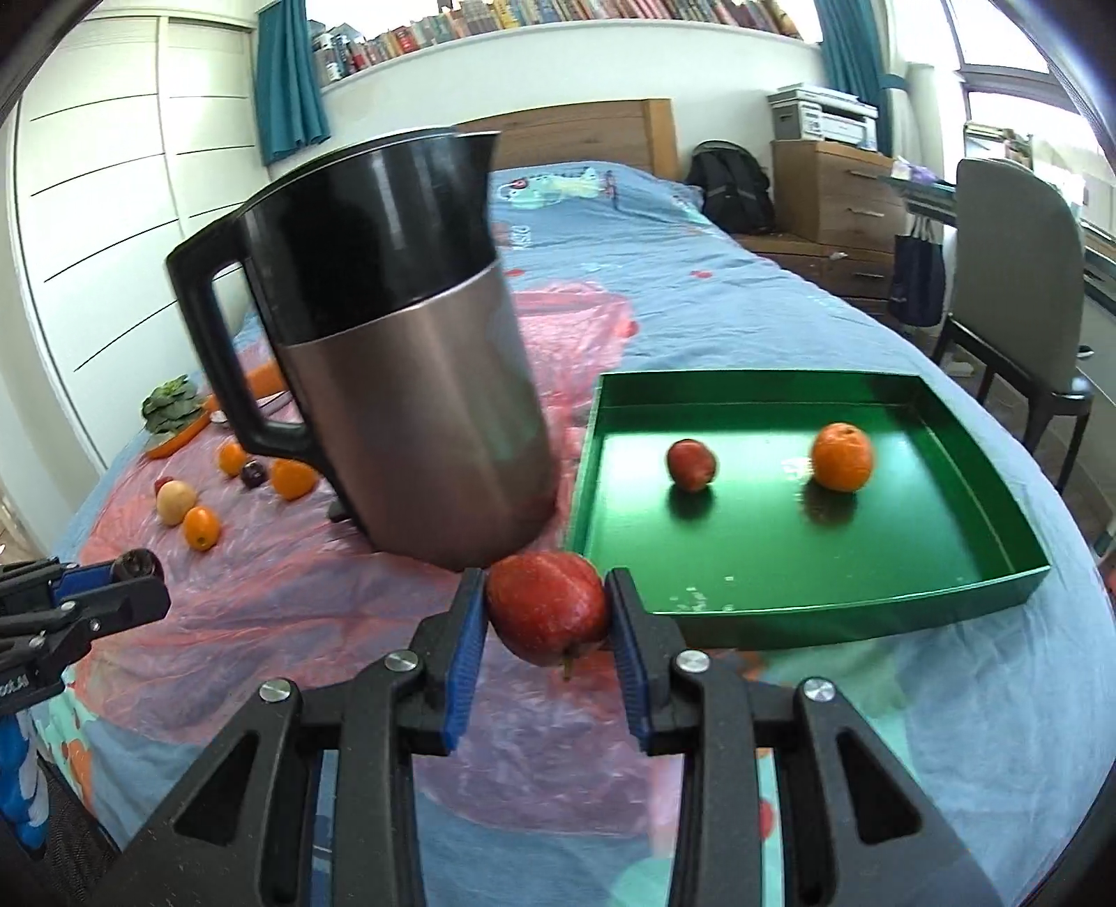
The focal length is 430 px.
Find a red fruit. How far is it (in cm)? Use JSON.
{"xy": [548, 609], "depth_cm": 9.9}
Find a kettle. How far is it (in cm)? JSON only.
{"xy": [366, 253], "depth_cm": 14.8}
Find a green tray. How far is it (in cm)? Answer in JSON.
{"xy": [768, 559], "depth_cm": 21.0}
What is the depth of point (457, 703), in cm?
7.5
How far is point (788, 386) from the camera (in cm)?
30.5
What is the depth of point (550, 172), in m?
1.153
